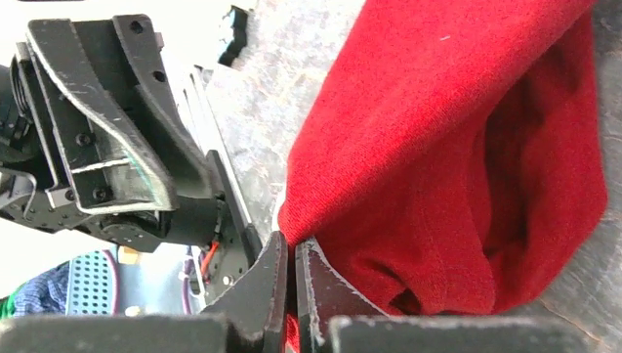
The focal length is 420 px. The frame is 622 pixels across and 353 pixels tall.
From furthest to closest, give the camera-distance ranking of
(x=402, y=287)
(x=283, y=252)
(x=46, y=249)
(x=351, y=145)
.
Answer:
(x=46, y=249) → (x=402, y=287) → (x=351, y=145) → (x=283, y=252)

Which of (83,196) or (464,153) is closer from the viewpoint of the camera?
(464,153)

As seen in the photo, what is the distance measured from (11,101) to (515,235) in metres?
0.304

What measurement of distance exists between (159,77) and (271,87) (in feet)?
0.746

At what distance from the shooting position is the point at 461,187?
181 mm

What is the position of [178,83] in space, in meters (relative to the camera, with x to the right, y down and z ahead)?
(-0.220, -0.153, 0.698)

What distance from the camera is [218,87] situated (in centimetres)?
57.8

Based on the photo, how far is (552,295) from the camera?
0.189m

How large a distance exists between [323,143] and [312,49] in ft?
0.886

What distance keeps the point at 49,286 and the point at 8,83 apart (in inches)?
21.58

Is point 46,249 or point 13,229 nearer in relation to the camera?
point 13,229

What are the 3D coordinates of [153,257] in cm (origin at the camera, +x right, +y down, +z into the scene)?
(-24.2, 12.5, 63.7)

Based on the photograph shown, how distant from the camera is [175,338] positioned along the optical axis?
0.106 feet

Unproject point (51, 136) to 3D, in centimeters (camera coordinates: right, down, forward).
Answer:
(-14.2, -2.2, 22.5)

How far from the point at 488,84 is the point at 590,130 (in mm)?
75

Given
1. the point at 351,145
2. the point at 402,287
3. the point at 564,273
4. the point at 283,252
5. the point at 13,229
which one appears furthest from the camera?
the point at 13,229

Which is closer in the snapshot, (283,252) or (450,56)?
(283,252)

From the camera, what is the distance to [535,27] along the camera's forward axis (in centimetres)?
14.8

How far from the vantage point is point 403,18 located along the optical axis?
17.2cm

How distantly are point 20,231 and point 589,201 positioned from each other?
423 mm

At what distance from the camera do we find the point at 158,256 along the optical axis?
2.040 ft

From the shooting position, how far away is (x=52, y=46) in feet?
0.664

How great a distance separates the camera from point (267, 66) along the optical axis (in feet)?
1.533
